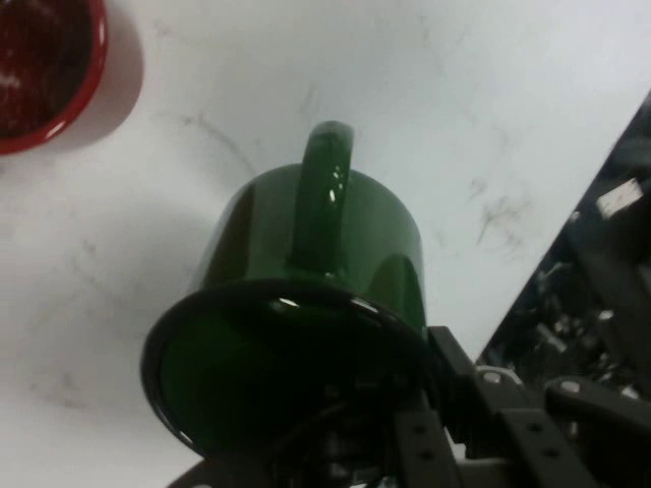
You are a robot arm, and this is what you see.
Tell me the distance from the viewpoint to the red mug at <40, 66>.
The depth is 324 millimetres.
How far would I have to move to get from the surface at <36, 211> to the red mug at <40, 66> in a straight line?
It's about 76 millimetres.
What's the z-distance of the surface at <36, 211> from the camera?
332 millimetres.
